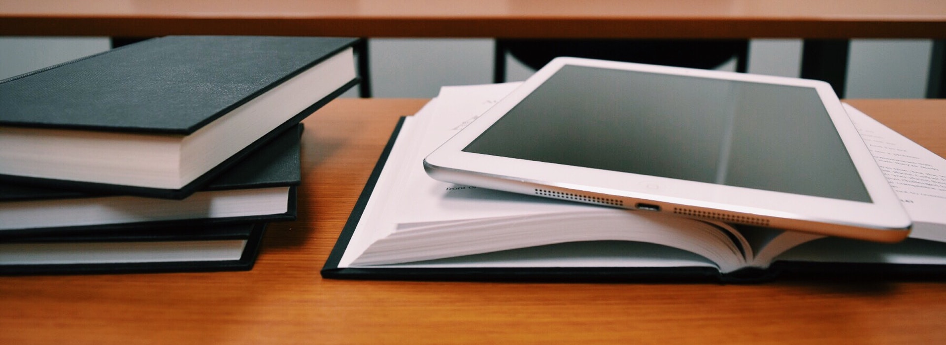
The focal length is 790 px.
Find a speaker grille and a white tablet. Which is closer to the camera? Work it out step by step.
Speaker grille: at (722, 217), depth: about 20.9 cm
White tablet: at (681, 149), depth: about 24.1 cm
Comparison: 20.9 < 24.1
Answer: speaker grille
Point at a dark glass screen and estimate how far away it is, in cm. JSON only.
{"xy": [679, 130], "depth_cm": 25.8}
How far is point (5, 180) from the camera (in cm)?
22.8
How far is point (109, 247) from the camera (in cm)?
23.5
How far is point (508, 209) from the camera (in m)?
0.223
